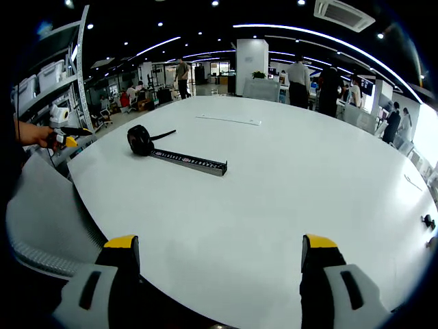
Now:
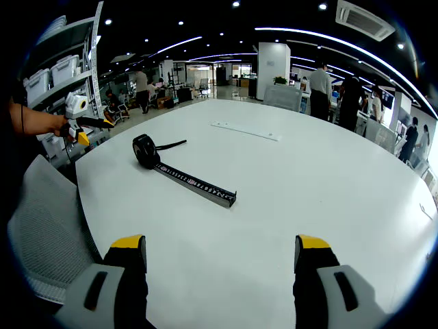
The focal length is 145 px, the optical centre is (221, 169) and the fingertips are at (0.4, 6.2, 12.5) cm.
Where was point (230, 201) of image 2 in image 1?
[222, 169]
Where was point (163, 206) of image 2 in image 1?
[162, 182]
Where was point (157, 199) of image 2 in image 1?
[155, 177]
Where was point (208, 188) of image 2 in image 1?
[201, 163]
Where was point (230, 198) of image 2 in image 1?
[223, 167]
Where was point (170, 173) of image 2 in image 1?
[165, 156]
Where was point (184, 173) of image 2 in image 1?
[178, 153]
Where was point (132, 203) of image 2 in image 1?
[132, 184]
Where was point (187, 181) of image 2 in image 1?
[182, 160]
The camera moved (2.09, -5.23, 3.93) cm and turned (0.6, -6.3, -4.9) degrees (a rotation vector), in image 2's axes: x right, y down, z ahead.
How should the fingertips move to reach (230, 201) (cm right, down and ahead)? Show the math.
Match in image 1: (222, 169)
Lens distortion: small
Corrected for the turn = (222, 169) rotated by (-0.6, 6.3, 4.9) degrees = (238, 171)
Shift in y = 171 − 201 = -30 px
Pixels from centre = 171 − 169 = 2 px
Depth = (focal length × move down − pixels from centre × move ahead) ÷ shift = (145 × (-5.23) − 2 × 3.93) ÷ (-30) = (-758.35 − 7.86) ÷ (-30) = -766.21 ÷ (-30) = 25.5 cm
Right of the camera = (x − centre x) × depth ÷ focal length = (230 − 221) × 25.5 ÷ 145 = 1.6 cm
Down from the camera = (y − centre y) × depth ÷ focal length = (201 − 169) × 25.5 ÷ 145 = 5.6 cm
Offset = (right, down, depth) − fingertips = (1.6, 5.6, 25.5) − (0.4, 6.2, 12.5) = (1.2, -0.6, 13.0) cm
Between the fingers? no
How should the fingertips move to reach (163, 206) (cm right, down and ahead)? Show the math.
Match in image 1: (162, 182)
Lens distortion: too large to triangulate
Depth by eye ≈ 26.8 cm
Right of the camera ≈ -11.5 cm
Down from the camera ≈ 7.5 cm
Offset = (right, down, depth) − fingertips = (-11.5, 7.5, 26.8) − (0.4, 6.2, 12.5) = (-11.9, 1.3, 14.3) cm
Between the fingers? no
